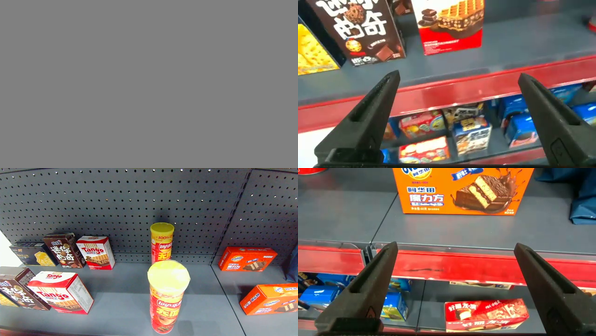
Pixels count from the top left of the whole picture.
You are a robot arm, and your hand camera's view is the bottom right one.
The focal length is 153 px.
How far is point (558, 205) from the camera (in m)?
0.252
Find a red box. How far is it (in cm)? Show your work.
Location: (487, 313)
Edge pixels: (444, 317), (528, 313)
Span in the image = √((528 − 444)² + (317 − 313)²) = 84 px
Actual span ≈ 24.1 cm
Distance from the camera = focal length × actual span / span in the image = 153 × 24.1 / 84 = 43.9 cm
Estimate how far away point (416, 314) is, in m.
0.531
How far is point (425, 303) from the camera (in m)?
0.554
